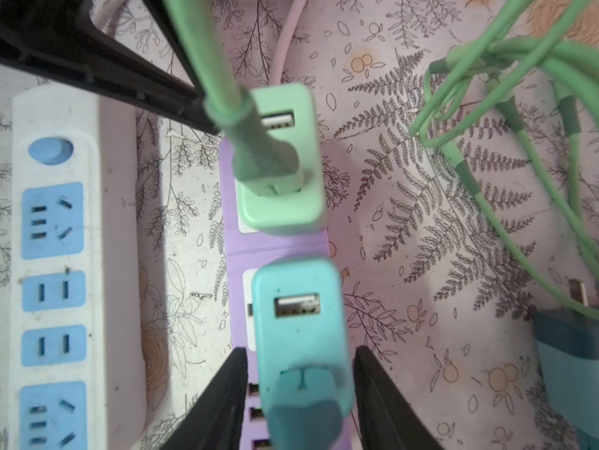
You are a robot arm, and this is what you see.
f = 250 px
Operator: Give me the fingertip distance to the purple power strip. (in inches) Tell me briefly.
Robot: approx 1.9 in
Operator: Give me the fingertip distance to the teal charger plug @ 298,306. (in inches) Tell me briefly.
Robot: approx 1.5 in
